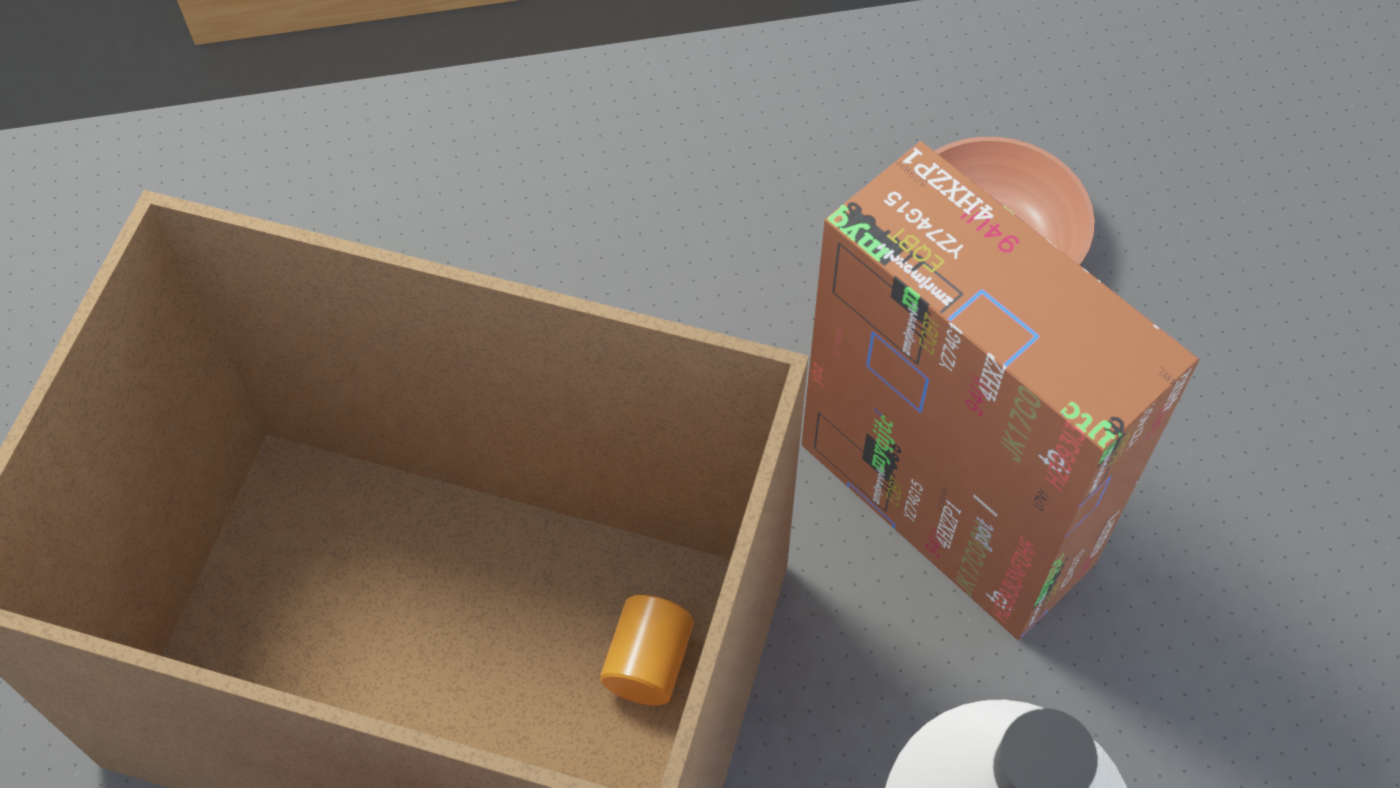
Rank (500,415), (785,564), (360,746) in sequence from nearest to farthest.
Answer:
(360,746) < (500,415) < (785,564)

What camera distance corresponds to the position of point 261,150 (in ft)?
3.33

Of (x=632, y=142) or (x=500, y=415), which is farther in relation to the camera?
(x=632, y=142)

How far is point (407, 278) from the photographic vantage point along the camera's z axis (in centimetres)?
71.9

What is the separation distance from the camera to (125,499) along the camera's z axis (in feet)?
2.54

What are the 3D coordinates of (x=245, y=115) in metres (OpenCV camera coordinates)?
(-0.279, -0.171, 1.028)

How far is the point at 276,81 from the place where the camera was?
2087 millimetres

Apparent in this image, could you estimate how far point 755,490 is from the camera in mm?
660

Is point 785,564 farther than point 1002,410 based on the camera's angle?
Yes

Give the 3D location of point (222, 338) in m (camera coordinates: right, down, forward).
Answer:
(-0.236, -0.027, 0.827)

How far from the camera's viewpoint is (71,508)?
0.73 meters

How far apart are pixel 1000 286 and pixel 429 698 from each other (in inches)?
14.06

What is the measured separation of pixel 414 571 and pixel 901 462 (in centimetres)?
26.1

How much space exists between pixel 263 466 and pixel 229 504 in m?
0.03

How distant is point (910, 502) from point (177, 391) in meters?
0.36

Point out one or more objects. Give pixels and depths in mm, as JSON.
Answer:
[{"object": "cylinder", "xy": [647, 650], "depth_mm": 818}]

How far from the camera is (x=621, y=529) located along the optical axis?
0.89 meters

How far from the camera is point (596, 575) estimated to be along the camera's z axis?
876 mm
